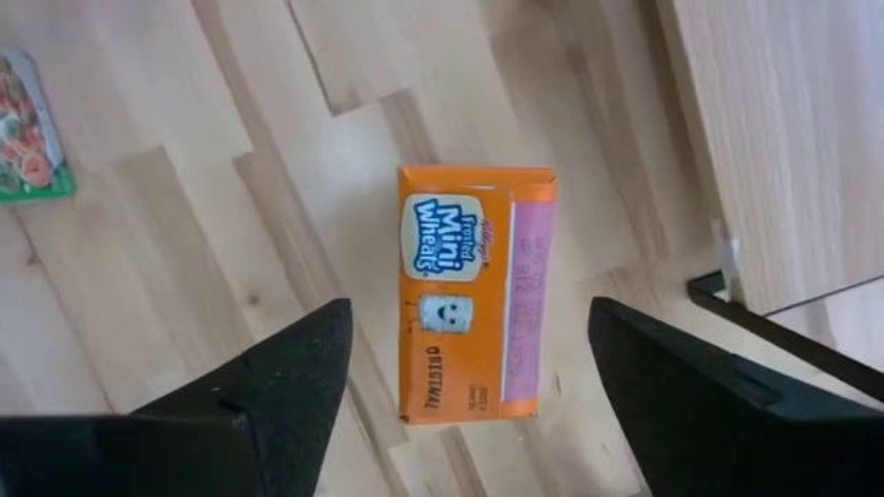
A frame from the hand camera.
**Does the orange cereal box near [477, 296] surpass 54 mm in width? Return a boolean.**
false

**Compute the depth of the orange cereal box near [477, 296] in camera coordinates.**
116 mm

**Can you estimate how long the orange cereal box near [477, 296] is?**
67 mm

